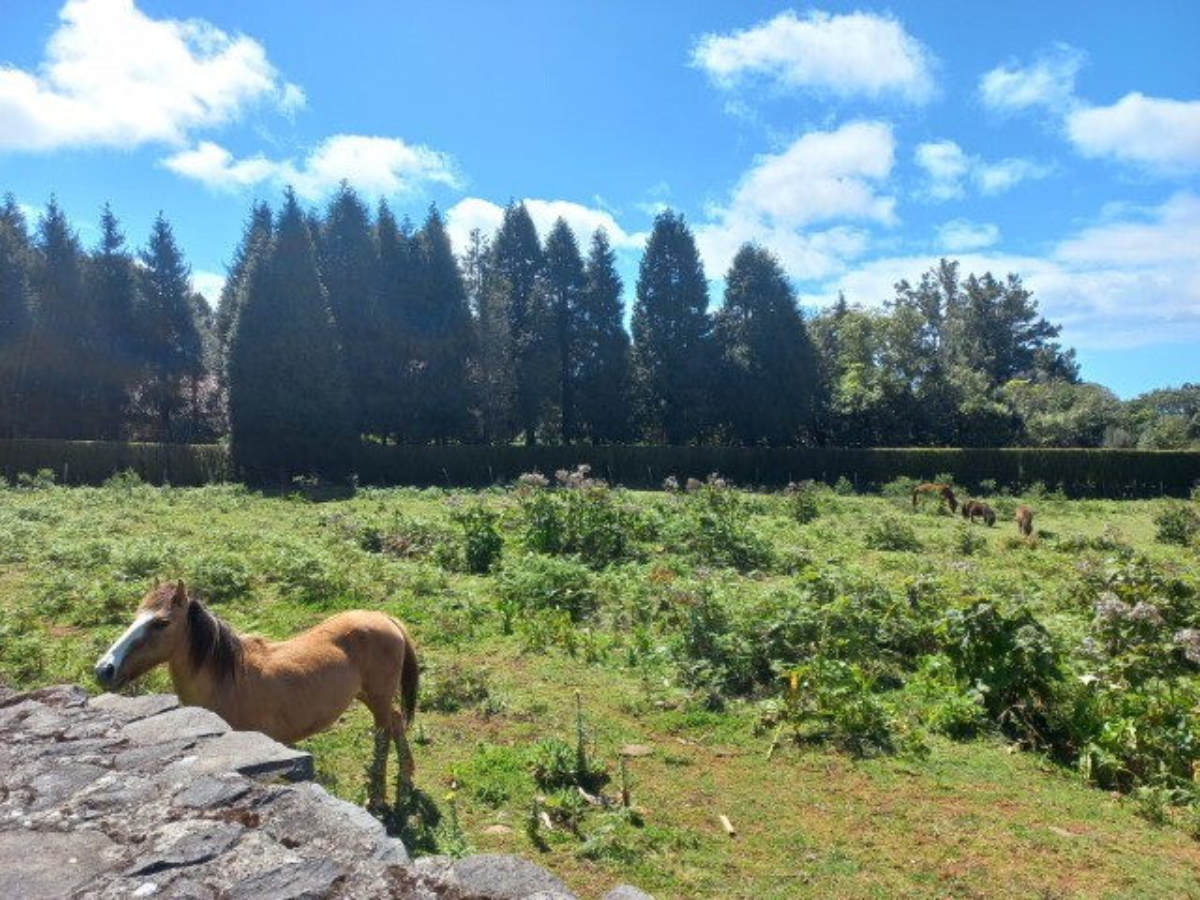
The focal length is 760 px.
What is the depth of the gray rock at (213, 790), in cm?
292.0
